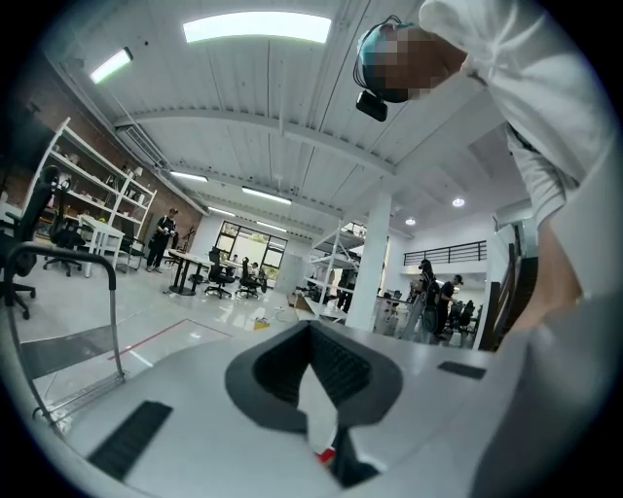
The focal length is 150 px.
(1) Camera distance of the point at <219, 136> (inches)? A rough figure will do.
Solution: Roughly 75 inches
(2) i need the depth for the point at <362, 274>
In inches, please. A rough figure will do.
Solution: Roughly 77 inches
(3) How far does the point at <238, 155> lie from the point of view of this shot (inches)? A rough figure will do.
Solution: Roughly 92 inches
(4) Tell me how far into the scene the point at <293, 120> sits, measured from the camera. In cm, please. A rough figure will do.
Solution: Roughly 152 centimeters
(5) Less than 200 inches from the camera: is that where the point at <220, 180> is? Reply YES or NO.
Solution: YES
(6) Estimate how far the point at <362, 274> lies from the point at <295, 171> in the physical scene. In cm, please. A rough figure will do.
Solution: Roughly 219 centimeters
